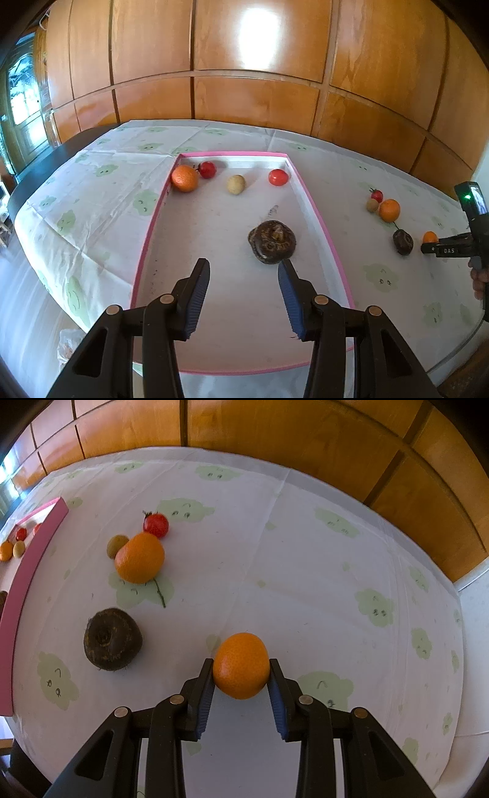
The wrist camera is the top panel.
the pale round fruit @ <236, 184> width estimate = 2.6 centimetres
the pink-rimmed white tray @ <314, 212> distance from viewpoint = 21.1 centimetres
